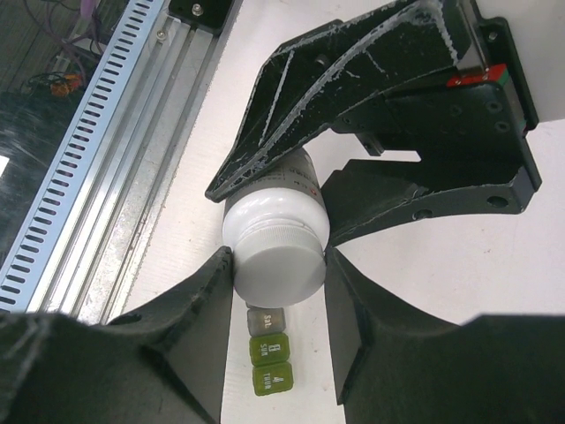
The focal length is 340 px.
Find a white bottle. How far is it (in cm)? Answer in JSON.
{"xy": [275, 220], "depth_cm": 14.1}
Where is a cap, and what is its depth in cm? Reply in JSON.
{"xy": [279, 260], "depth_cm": 13.4}
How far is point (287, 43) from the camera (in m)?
0.167
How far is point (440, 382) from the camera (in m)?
0.048
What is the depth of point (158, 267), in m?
0.372
